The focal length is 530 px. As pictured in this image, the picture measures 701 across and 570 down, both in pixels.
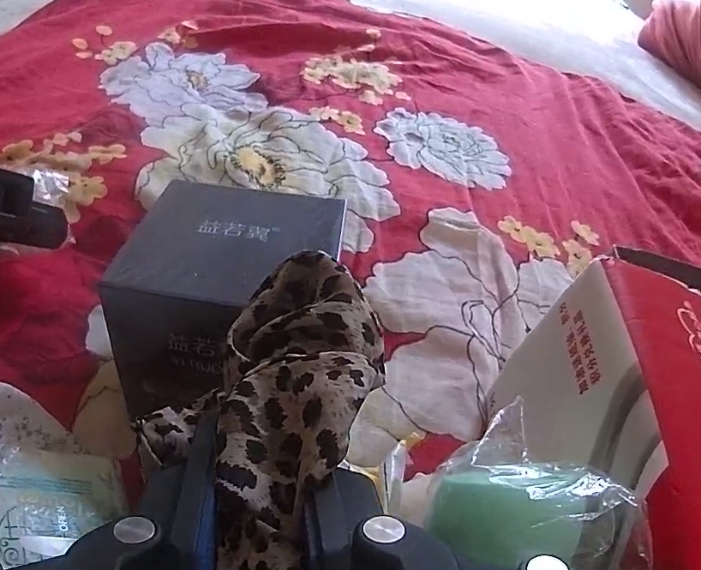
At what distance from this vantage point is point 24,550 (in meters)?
0.104

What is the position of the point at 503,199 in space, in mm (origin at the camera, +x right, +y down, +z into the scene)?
(104, -57, 344)

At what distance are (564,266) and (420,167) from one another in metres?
0.117

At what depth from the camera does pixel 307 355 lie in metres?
0.124

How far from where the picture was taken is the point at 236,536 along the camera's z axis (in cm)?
9.1

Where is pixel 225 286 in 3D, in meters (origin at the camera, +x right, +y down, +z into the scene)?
(-0.038, 0.001, 0.158)

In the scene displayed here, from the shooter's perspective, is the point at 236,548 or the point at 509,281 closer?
the point at 236,548

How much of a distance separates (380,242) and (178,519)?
21.8 centimetres

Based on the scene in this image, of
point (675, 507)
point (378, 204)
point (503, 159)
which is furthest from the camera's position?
point (503, 159)

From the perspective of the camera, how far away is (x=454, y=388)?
0.220 metres

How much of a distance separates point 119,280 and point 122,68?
31.7 centimetres

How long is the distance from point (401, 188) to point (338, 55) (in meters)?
0.213

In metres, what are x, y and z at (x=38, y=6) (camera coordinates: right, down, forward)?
(-0.359, -0.341, 0.489)

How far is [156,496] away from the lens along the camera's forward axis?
0.084 m

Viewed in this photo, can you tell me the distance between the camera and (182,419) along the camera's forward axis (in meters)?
0.134

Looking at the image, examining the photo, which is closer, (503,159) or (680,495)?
(680,495)

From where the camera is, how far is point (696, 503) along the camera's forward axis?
0.105 meters

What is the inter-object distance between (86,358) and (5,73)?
0.293 m

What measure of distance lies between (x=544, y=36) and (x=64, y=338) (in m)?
0.819

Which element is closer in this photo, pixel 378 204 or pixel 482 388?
pixel 482 388

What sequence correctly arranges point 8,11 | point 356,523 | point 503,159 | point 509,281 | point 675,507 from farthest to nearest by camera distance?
point 8,11, point 503,159, point 509,281, point 675,507, point 356,523

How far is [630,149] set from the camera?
45.9 centimetres

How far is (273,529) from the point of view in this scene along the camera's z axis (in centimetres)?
9.2
